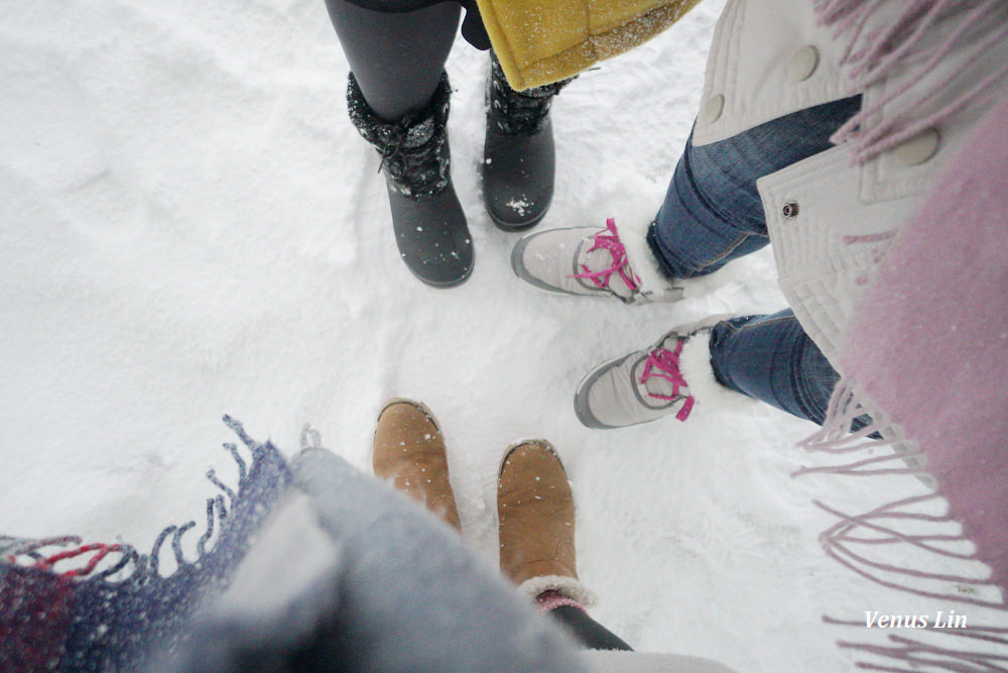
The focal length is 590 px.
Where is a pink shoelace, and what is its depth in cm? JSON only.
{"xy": [670, 374], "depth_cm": 75.0}
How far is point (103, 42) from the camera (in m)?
0.866
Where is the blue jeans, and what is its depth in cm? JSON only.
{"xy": [738, 229], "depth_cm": 58.9}
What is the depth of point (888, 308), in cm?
37.9
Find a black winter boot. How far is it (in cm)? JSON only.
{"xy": [419, 186], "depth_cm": 73.9}
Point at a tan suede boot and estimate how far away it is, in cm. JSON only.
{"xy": [537, 522], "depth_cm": 80.4}
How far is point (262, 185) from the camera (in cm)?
86.1
